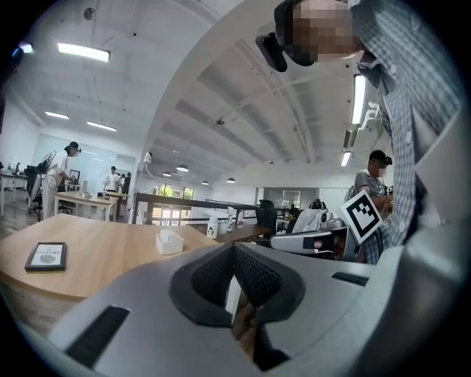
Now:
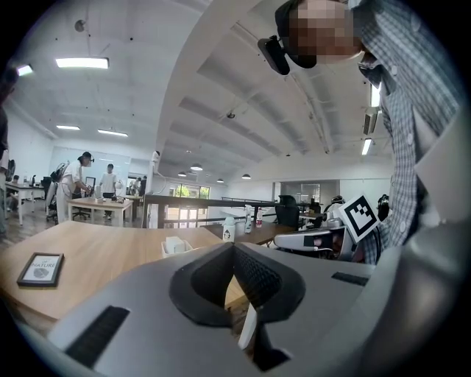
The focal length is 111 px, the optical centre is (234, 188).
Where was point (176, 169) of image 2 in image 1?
[161, 168]
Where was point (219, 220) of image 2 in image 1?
[202, 220]
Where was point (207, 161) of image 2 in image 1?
[193, 163]
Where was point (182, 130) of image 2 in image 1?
[172, 130]
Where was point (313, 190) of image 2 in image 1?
[294, 196]
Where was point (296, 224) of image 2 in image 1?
[275, 226]
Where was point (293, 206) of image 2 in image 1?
[271, 210]
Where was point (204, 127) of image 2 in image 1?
[193, 129]
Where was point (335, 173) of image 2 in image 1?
[315, 181]
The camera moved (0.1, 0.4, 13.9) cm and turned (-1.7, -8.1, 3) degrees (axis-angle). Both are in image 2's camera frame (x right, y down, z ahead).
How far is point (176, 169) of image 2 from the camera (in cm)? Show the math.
In image 1: (161, 168)
Lens distortion: too large to triangulate
Depth by eye ≈ 595.5 cm
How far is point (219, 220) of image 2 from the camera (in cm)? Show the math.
In image 1: (202, 220)
Lens distortion: small
Corrected for the turn = (202, 220) rotated by (1.7, 8.1, -3) degrees = (220, 217)
Disparity in y = 217 - 220 = -3 px, too small to triangulate
Depth by eye ≈ 130.4 cm
